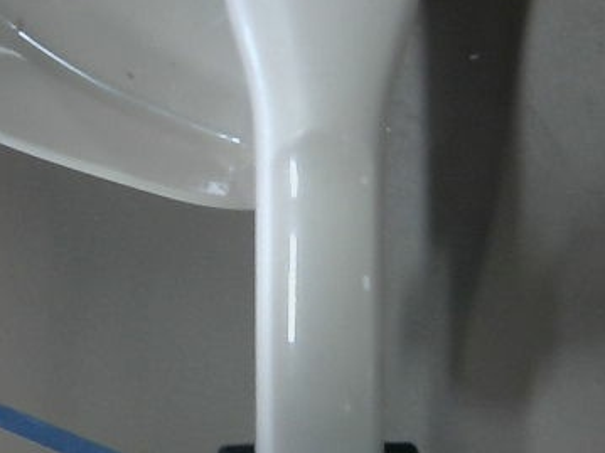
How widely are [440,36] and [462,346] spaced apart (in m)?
0.081

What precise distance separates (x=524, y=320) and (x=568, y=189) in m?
0.036

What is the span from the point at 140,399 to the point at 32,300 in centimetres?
5.0

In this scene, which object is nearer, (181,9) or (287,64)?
(287,64)

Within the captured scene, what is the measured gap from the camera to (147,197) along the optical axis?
23.3 centimetres

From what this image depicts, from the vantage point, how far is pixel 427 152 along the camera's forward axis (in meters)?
0.198

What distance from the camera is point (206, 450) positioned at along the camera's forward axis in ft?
0.820

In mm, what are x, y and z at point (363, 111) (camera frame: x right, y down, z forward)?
(10, -19, 131)

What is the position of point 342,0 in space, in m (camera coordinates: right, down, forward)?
(0.007, -0.037, 0.127)

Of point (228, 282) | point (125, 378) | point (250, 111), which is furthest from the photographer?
point (125, 378)

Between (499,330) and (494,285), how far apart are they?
1.2cm

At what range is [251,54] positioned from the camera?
0.134 metres

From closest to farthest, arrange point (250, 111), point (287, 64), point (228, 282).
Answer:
1. point (287, 64)
2. point (250, 111)
3. point (228, 282)

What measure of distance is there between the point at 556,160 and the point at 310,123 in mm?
82

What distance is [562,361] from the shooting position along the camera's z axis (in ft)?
0.657

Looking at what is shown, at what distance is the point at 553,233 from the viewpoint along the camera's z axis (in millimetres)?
192

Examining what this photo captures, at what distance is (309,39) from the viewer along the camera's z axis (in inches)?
5.03

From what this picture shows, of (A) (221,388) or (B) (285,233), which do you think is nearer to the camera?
(B) (285,233)

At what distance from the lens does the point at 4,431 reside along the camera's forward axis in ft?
0.925

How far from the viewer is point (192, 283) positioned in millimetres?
235

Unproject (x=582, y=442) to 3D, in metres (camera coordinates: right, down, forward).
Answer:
(0.071, 0.055, 0.203)

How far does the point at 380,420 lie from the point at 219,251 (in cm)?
10.1

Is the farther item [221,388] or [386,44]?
[221,388]
